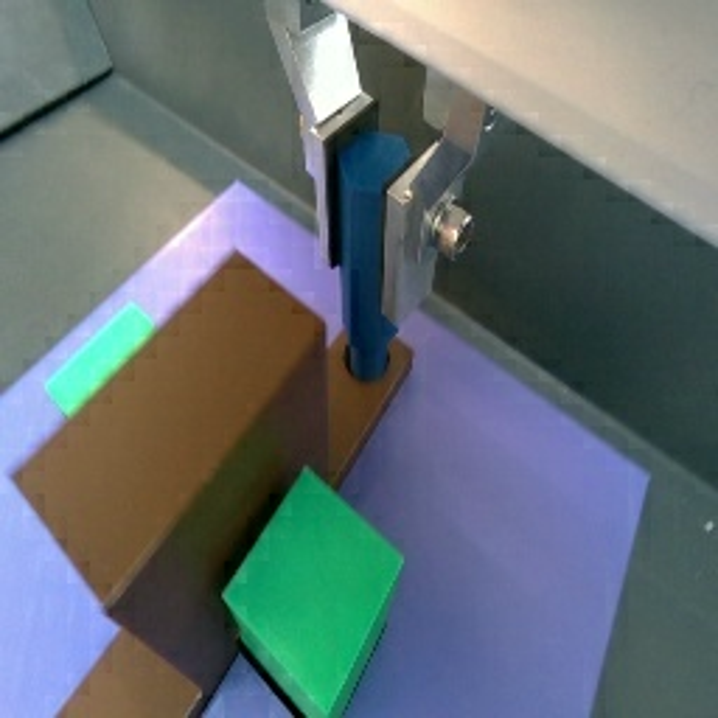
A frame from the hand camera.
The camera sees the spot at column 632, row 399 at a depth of 24 cm.
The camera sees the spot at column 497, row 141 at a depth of 24 cm.
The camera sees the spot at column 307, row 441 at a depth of 12 cm.
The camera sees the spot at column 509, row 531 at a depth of 16 cm.
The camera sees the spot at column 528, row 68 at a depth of 7 cm.
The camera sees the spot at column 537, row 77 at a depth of 7 cm.
